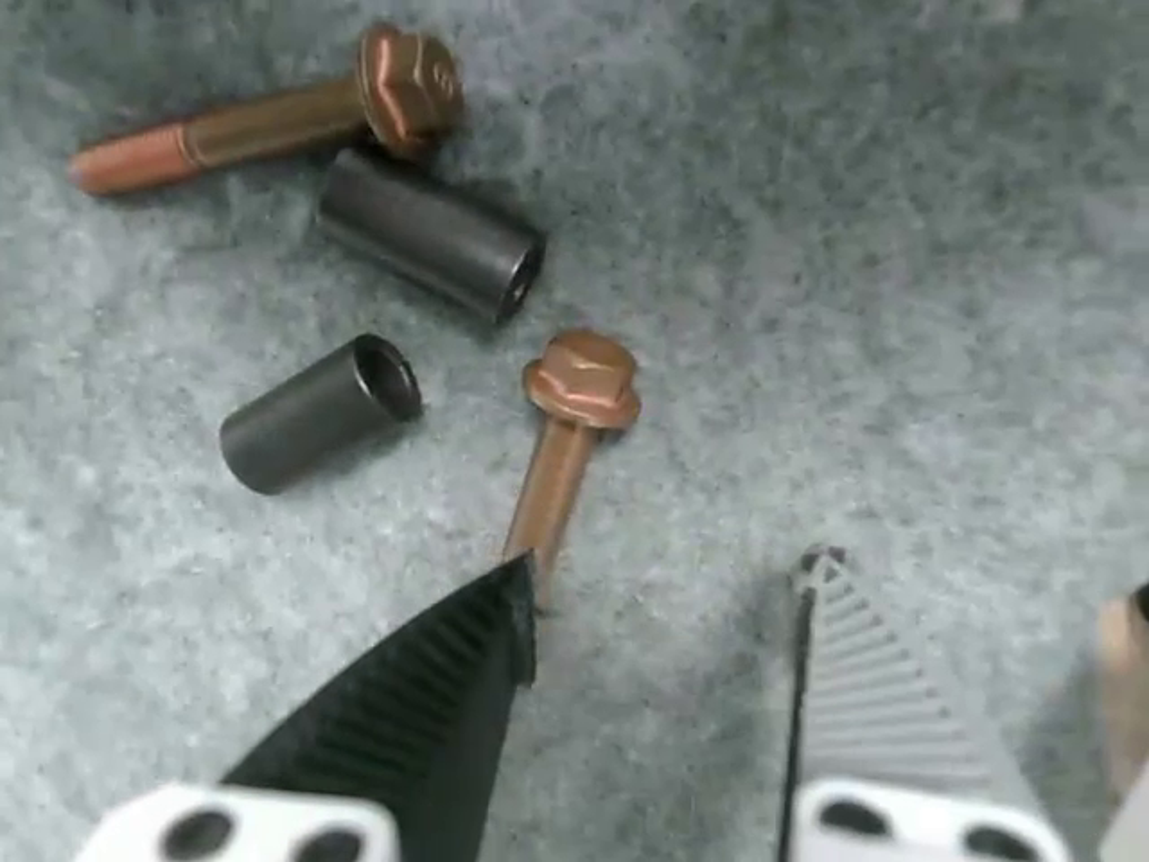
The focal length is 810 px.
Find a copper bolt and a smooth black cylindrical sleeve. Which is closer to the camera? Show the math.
Copper bolt: pixel (401, 94), depth ≈ 11.8 cm
Smooth black cylindrical sleeve: pixel (356, 394), depth ≈ 14.2 cm
Depths: 11.8 < 14.2
Closer: copper bolt
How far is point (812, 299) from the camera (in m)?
0.129
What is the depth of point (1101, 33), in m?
0.107
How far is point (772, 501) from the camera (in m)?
0.144
